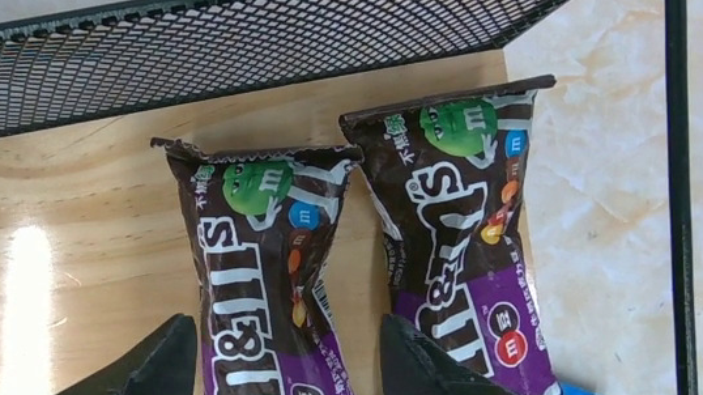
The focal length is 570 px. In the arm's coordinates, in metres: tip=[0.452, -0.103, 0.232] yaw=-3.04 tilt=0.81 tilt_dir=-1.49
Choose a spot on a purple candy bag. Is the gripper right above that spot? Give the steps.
Purple candy bag: pixel (267, 259)
Spot straight below the gripper: (286, 314)
Error right in the image ≈ -0.005 m
Error up in the image ≈ 0.017 m
Image right, in the arm's axes = (cos(yaw), sin(yaw)) = (cos(-3.04), sin(-3.04)) = (-0.995, -0.101)
Image up, in the arm's axes = (-sin(yaw), cos(yaw)) = (0.101, -0.995)
Move = error right × image right + error up × image up = -0.005 × (-0.995, -0.101) + 0.017 × (0.101, -0.995) = (0.007, -0.016) m
Target = tip + move = (0.452, -0.103) + (0.007, -0.016) = (0.459, -0.119) m
Length of the move = √(0.007² + (-0.016)²) = 0.017 m
Lined up (within 0.02 m)? 0.017 < 0.02, so yes
